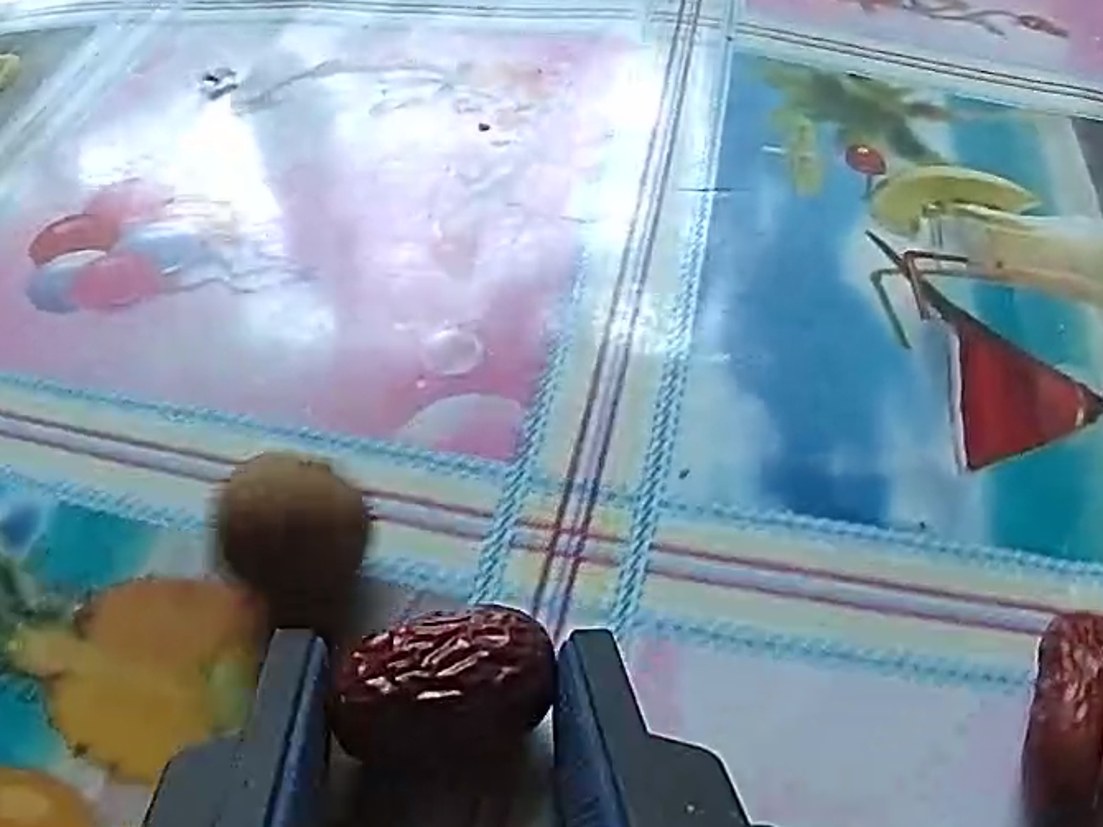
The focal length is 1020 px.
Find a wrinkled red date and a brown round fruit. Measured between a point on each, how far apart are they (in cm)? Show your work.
Wrinkled red date: pixel (442, 691), depth ≈ 12.0 cm
Brown round fruit: pixel (293, 542), depth ≈ 13.3 cm
Difference across the image ≈ 2.5 cm
Depth difference = 13.3 - 12.0 = 1.3 cm
Distance = √(difference across the image² + depth difference²) = √(2.5² + 1.3²) = 2.8 cm
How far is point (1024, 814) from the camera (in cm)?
10.9
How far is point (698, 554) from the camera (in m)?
0.142
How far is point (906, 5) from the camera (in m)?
0.232
